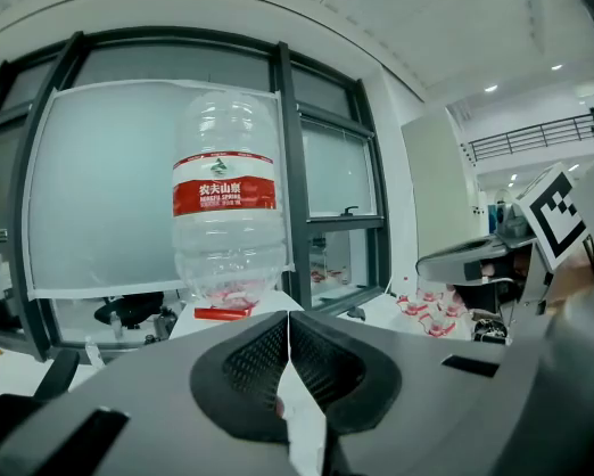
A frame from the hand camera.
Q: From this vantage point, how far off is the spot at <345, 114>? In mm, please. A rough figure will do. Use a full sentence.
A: Measured from the camera, the spot at <345, 114> is 1431 millimeters away.
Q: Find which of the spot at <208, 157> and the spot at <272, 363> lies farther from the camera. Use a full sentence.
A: Of the spot at <208, 157> and the spot at <272, 363>, the one sitting further away is the spot at <208, 157>.
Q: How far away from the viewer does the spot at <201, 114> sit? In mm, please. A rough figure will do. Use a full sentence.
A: In camera coordinates, the spot at <201, 114> has a depth of 234 millimeters.
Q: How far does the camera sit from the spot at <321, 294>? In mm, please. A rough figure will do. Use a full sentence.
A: From the lens, the spot at <321, 294> is about 1372 millimeters away.
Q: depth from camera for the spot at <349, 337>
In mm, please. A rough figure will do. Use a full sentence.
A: Seen from the camera, the spot at <349, 337> lies at a depth of 76 millimeters.
